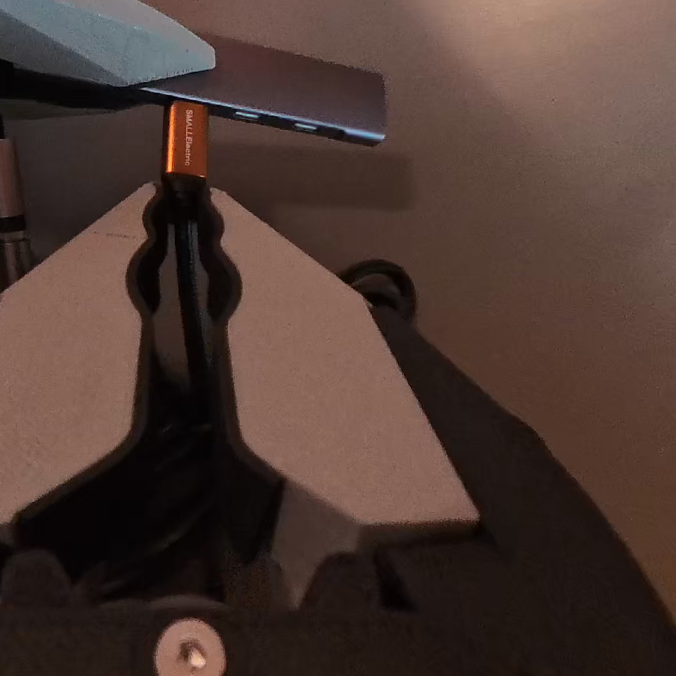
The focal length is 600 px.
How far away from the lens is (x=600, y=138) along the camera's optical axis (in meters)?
0.257

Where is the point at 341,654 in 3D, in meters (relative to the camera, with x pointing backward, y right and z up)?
(-0.056, -0.001, -0.026)

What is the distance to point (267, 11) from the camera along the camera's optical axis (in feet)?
0.692

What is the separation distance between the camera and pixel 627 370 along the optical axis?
0.779 feet

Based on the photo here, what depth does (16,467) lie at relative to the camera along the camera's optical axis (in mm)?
65

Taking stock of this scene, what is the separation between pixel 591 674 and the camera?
65 millimetres

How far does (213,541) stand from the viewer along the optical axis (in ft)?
0.561

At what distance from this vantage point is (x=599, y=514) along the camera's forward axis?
7.8 cm

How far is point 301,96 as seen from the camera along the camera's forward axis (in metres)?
0.162

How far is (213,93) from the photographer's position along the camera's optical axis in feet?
0.480

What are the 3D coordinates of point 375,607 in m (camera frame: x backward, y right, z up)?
(-0.065, 0.002, -0.025)
